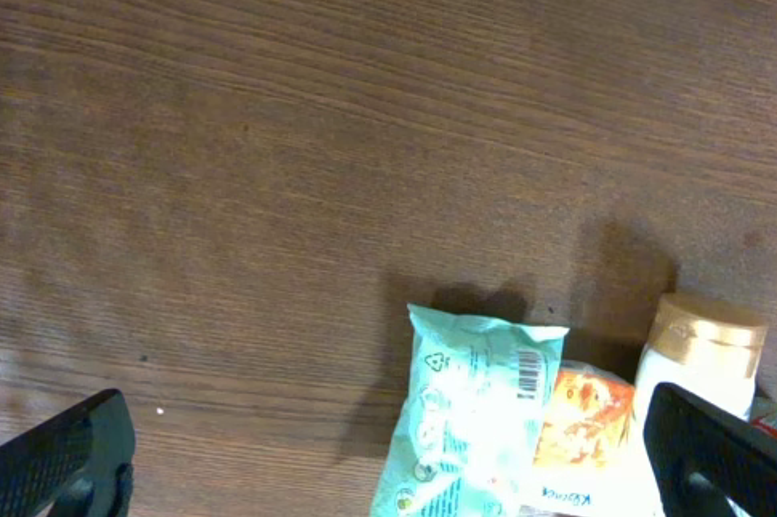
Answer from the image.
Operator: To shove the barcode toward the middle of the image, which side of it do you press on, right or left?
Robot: Right.
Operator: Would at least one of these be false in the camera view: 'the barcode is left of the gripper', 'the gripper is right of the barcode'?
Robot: Yes.
